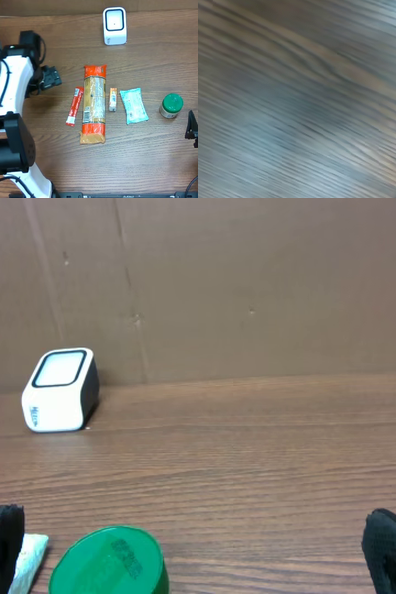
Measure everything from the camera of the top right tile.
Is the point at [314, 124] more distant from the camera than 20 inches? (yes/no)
No
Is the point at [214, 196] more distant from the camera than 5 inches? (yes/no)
Yes
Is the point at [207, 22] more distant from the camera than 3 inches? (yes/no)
Yes
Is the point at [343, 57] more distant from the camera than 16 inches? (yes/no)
No
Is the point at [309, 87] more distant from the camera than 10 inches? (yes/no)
No
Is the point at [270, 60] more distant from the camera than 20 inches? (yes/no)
No
